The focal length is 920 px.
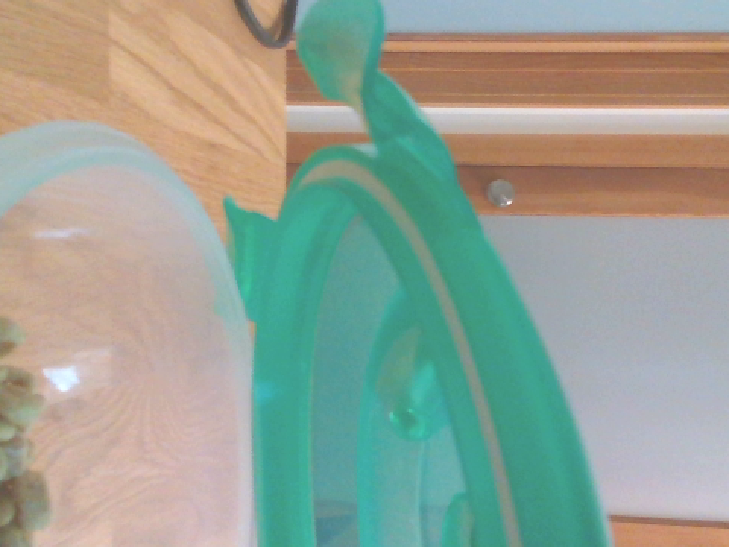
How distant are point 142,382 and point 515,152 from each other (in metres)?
2.133

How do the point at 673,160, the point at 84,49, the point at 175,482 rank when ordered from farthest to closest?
the point at 673,160 > the point at 175,482 > the point at 84,49

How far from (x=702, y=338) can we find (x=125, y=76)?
223.6cm

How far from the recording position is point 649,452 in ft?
8.116

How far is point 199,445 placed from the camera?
1.578 ft

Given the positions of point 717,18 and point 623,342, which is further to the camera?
point 623,342

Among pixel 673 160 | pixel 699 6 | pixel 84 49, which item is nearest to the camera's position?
pixel 84 49

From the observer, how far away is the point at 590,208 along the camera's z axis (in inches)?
95.37

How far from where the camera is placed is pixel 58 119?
1.079 ft

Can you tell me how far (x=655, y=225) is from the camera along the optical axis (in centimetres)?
237.5

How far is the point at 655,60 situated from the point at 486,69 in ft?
1.205

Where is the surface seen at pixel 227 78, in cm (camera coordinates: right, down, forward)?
(-7.3, -10.4, 49.4)

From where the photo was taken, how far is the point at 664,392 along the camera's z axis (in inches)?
95.74

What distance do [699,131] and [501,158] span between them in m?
0.506

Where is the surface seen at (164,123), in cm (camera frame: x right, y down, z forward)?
(-8.9, -6.7, 41.6)

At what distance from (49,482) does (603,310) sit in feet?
7.390

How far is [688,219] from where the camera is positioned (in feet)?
7.695

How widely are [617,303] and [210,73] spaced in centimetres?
212.2

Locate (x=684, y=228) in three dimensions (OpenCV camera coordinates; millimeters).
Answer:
(824, -116, 2349)

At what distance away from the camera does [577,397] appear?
2521 millimetres

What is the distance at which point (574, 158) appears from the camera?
2.399 m

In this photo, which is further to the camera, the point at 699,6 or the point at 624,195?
the point at 624,195

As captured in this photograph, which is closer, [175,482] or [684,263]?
[175,482]
